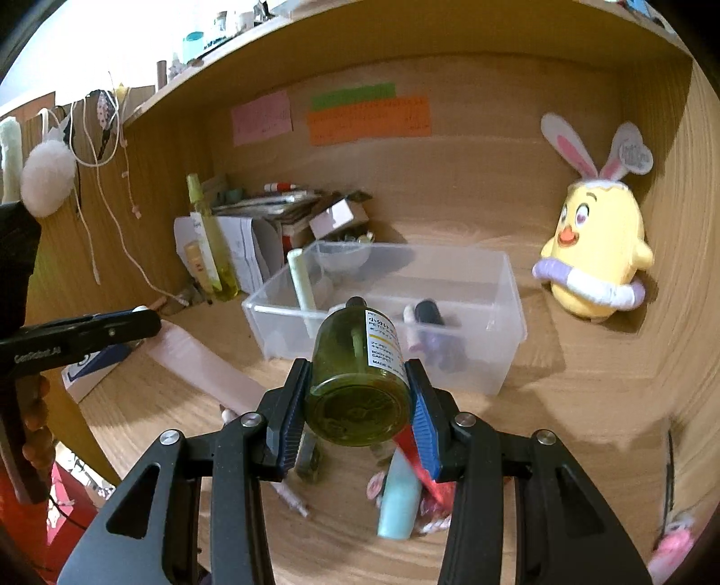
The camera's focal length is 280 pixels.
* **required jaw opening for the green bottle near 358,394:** 1.4 inches
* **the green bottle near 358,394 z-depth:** 3.6 inches
